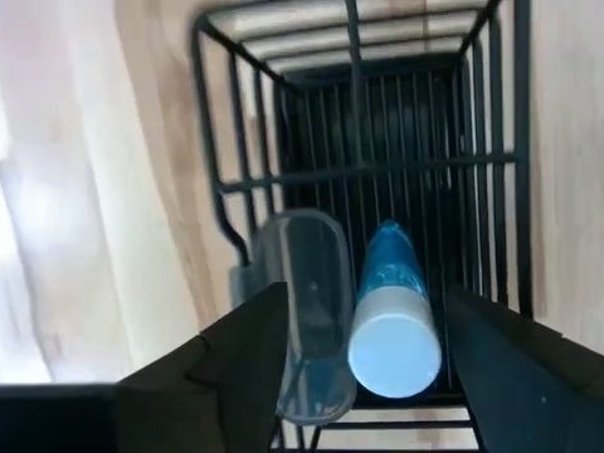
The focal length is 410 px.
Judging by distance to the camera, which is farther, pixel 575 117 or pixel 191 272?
pixel 191 272

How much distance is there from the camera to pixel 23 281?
0.797 ft

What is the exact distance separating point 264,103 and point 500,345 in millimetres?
157

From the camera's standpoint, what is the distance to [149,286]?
0.23m

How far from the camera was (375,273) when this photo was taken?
12.7 cm

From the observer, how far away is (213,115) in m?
0.20

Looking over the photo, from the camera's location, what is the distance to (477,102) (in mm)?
176

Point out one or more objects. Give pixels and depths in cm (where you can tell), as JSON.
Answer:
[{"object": "white cap", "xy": [393, 340], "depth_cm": 9.6}, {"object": "small black wire caddy", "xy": [379, 139]}]

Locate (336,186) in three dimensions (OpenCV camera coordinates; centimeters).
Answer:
(1.7, -1.9, 19.3)

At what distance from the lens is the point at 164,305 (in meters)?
0.23

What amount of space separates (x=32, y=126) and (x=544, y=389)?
0.844 feet

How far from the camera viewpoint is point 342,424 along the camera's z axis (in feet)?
0.69

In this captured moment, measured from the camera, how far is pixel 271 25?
0.19m

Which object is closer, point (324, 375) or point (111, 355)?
point (324, 375)

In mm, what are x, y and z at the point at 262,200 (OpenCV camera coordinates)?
(-19, -13, 204)

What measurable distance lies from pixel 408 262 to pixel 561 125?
102 millimetres

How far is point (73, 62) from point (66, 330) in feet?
0.48

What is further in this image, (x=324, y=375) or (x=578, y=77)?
(x=578, y=77)
